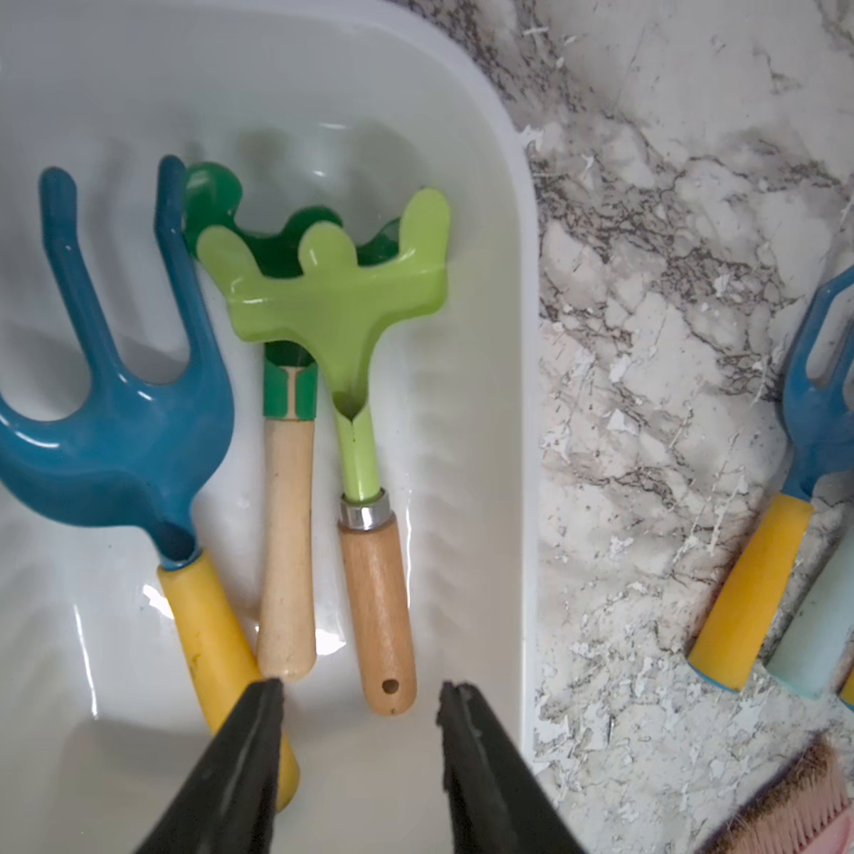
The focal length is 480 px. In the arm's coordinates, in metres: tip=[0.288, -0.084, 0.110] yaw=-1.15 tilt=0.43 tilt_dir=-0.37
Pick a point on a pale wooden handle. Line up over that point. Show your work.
Pale wooden handle: pixel (287, 547)
Where the gripper would land: (288, 545)
Error right in the image ≈ 0.000 m
Error up in the image ≈ 0.000 m
Image right, in the arm's axes = (cos(yaw), sin(yaw)) = (cos(-1.15), sin(-1.15)) = (0.408, -0.913)
Image up, in the arm's axes = (-sin(yaw), cos(yaw)) = (0.913, 0.408)
Move = error right × image right + error up × image up = 0.000 × (0.408, -0.913) + 0.000 × (0.913, 0.408) = (0.000, 0.000) m
Goal = tip + move = (0.288, -0.084) + (0.000, 0.000) = (0.288, -0.084) m
Length of the move = √(0.000² + 0.000²) = 0.000 m
Lined up already (within 0.02 m)? 0.000 < 0.02, so yes
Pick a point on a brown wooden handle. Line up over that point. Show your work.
Brown wooden handle: pixel (376, 592)
Where the gripper would land: (288, 545)
Error right in the image ≈ 0.031 m
Error up in the image ≈ -0.018 m
Image right, in the arm's axes = (cos(yaw), sin(yaw)) = (cos(-1.15), sin(-1.15)) = (0.408, -0.913)
Image up, in the arm's axes = (-sin(yaw), cos(yaw)) = (0.913, 0.408)
Move = error right × image right + error up × image up = 0.031 × (0.408, -0.913) + (-0.018) × (0.913, 0.408) = (-0.004, -0.036) m
Goal = tip + move = (0.288, -0.084) + (-0.004, -0.036) = (0.284, -0.120) m
Length of the move = √((-0.004)² + (-0.036)²) = 0.036 m
Lined up already (within 0.02 m)? 0.036 ≥ 0.02, so no
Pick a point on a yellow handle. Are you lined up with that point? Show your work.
Yellow handle: pixel (217, 635)
Where the gripper would land: (288, 545)
Error right in the image ≈ -0.026 m
Error up in the image ≈ -0.024 m
Image right, in the arm's axes = (cos(yaw), sin(yaw)) = (cos(-1.15), sin(-1.15)) = (0.408, -0.913)
Image up, in the arm's axes = (-sin(yaw), cos(yaw)) = (0.913, 0.408)
Move = error right × image right + error up × image up = -0.026 × (0.408, -0.913) + (-0.024) × (0.913, 0.408) = (-0.033, 0.014) m
Goal = tip + move = (0.288, -0.084) + (-0.033, 0.014) = (0.255, -0.070) m
Length of the move = √((-0.033)² + 0.014²) = 0.036 m
Lined up (within 0.02 m)? 0.036 ≥ 0.02, so no
